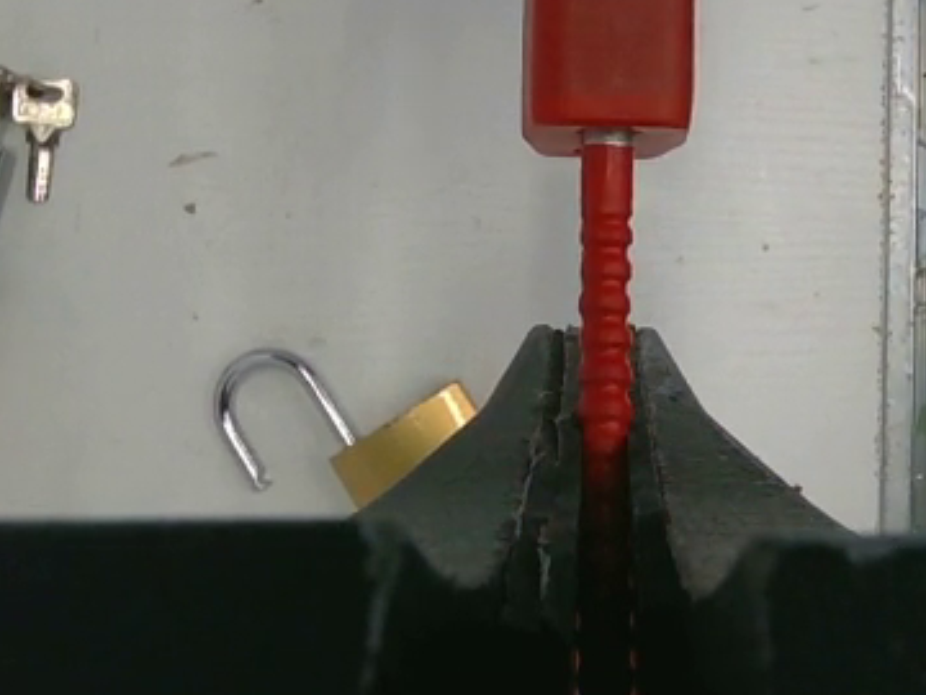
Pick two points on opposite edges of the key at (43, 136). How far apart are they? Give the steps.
True span ≈ 3.8 cm
Opposite edges: (43, 81), (43, 199)
Span in the image = 199 − 81 = 118 px
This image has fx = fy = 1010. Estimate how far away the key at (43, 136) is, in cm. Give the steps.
Depth = focal length × true span ÷ span in the image = 1010 × 3.8 ÷ 118 = 32.5 cm
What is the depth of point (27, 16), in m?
0.331
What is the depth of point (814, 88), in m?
0.345
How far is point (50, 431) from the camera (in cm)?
32.5
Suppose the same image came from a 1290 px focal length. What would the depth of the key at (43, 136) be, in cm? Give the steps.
Depth = focal length × true span ÷ span in the image = 1290 × 3.8 ÷ 118 = 41.5 cm
